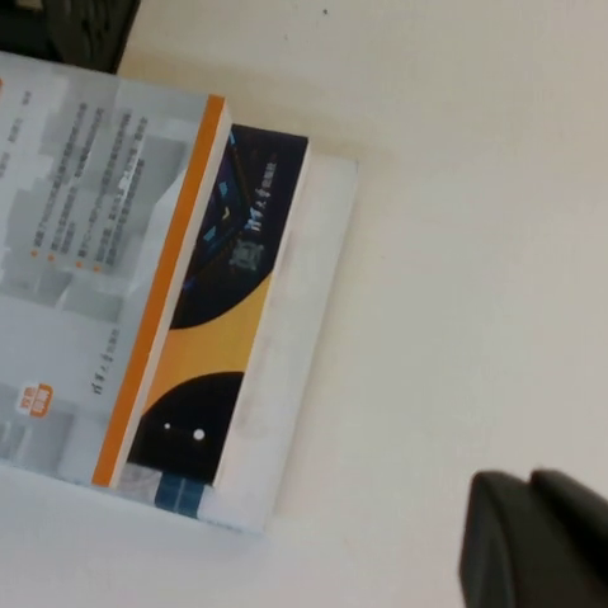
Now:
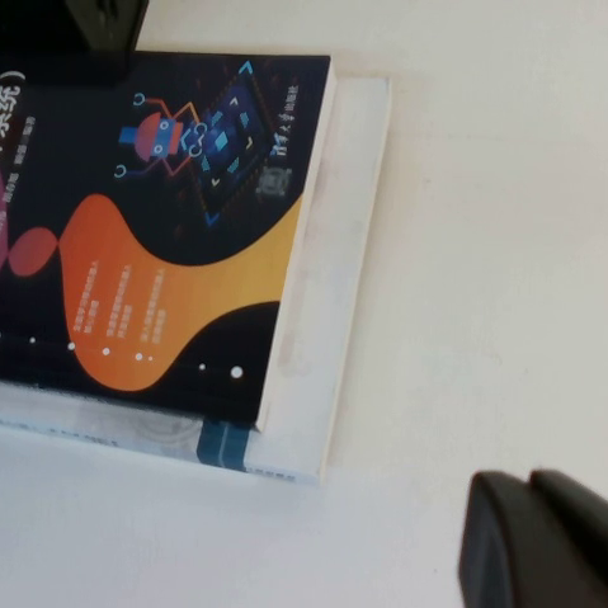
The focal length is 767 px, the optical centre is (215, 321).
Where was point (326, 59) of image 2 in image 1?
[304, 140]
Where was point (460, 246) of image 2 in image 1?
[405, 324]
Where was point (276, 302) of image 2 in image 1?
[241, 373]
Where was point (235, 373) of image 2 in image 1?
[197, 435]
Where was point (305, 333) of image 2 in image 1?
[262, 398]
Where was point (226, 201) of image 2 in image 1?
[201, 268]
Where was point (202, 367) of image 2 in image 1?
[167, 426]
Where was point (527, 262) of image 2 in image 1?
[461, 346]
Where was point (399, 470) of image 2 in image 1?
[332, 526]
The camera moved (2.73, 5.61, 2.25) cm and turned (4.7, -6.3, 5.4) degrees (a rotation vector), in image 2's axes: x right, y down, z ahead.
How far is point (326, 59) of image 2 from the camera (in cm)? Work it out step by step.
Match in image 1: (304, 140)
Lens distortion: small
Corrected for the turn = (304, 140) rotated by (-4.7, 6.3, -5.4) degrees = (374, 191)
Parallax in y = 191 - 59 = 132 px
Pixels from centre = 191 - 321 = -130 px
Depth = (focal length * move down - pixels from centre * move ahead) / parallax = (767 * 5.61 - (-130) * 2.25) / 132 = (4302.87 - (-292.5)) / 132 = 4595.37 / 132 = 34.8 cm
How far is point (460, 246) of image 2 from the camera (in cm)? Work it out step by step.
Match in image 1: (405, 324)
Lens distortion: small
Corrected for the turn = (405, 324) rotated by (-4.7, 6.3, -5.4) degrees = (500, 366)
Parallax in y = 366 - 246 = 120 px
Pixels from centre = 366 - 321 = 45 px
Depth = (focal length * move down - pixels from centre * move ahead) / parallax = (767 * 5.61 - 45 * 2.25) / 120 = (4302.87 - 101.25) / 120 = 4201.62 / 120 = 35.0 cm
